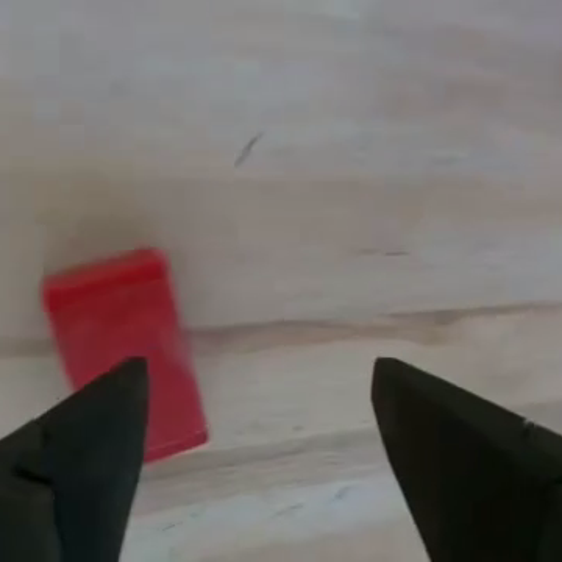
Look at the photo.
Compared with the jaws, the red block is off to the left.
